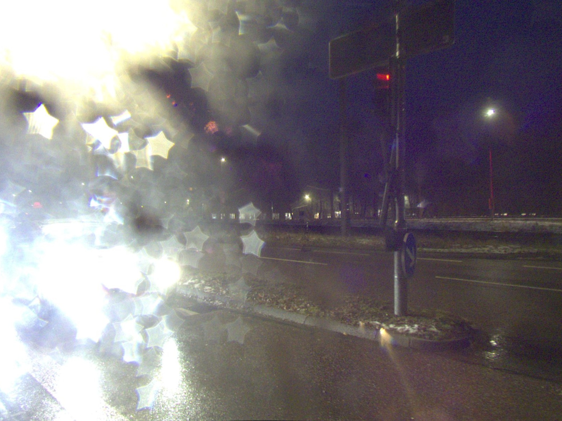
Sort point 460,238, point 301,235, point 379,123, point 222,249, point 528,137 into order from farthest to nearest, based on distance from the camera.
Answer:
point 528,137, point 301,235, point 222,249, point 460,238, point 379,123

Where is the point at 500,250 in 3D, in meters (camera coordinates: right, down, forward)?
(7.43, 1.32, 12.24)

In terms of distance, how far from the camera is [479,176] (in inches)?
2002

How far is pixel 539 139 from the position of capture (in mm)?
39839

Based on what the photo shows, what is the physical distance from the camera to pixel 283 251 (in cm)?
1516

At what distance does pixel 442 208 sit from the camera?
1995 inches

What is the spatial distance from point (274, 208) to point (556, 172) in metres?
40.6

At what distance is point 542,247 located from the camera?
42.1 feet

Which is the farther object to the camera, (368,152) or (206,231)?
(368,152)

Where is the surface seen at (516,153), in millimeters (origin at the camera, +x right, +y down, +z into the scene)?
(28387, -6736, 43571)

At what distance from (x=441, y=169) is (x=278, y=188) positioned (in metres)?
27.4

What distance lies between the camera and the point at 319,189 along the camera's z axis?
212ft

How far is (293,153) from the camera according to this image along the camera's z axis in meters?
65.9

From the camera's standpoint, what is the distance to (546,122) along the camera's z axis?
40.1m

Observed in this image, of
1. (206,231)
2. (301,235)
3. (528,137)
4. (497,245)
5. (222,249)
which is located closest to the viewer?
(497,245)

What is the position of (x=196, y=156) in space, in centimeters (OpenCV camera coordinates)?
(-1808, -1115, 7389)

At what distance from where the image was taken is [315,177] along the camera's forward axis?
65549 mm

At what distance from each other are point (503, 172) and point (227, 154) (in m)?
44.4

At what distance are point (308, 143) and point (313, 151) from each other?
6.96 ft

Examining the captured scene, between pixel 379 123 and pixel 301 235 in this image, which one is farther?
pixel 301 235

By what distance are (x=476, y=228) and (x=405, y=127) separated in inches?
923

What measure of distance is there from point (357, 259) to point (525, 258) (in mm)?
5310

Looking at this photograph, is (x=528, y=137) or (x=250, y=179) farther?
(x=250, y=179)
